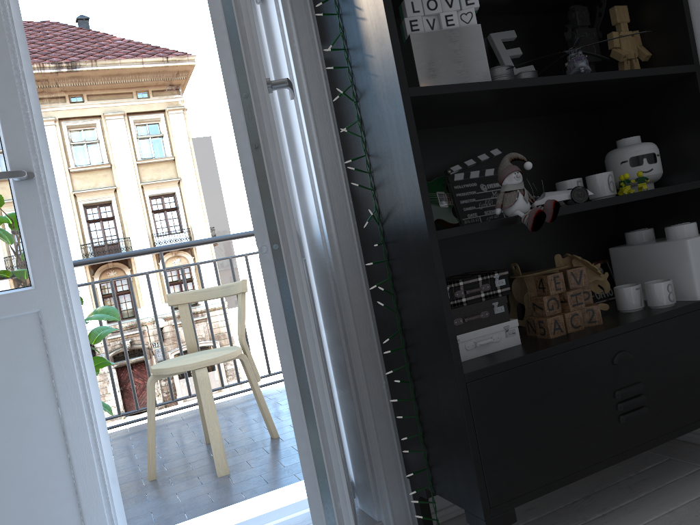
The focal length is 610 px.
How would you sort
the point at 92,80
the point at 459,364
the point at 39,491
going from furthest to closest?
1. the point at 92,80
2. the point at 39,491
3. the point at 459,364

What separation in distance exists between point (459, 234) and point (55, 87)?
23.9 meters

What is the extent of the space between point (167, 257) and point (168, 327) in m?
2.64

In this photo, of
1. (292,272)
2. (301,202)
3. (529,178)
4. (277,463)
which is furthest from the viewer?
(277,463)

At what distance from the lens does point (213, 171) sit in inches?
1745

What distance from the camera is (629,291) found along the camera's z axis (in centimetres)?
158

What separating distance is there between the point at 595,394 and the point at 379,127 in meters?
0.79

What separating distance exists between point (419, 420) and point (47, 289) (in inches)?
36.8

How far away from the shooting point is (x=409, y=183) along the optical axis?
128cm

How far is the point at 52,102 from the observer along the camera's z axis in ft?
71.6

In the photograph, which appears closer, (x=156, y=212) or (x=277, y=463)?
(x=277, y=463)

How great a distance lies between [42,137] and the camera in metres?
1.49

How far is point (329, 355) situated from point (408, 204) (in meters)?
0.57

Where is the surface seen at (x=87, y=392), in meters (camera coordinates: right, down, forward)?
(-0.63, 0.30, 1.46)

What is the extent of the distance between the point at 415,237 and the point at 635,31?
979 mm

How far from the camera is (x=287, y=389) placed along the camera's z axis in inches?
43.7

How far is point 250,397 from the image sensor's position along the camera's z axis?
365 cm

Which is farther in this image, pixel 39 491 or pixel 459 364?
pixel 39 491

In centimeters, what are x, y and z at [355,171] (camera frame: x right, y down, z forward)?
(1, -24, 151)

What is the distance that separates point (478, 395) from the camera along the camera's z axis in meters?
1.27

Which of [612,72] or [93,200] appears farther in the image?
[93,200]

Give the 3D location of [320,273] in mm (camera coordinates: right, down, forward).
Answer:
(-80, 15, 1626)

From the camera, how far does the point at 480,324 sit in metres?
1.41
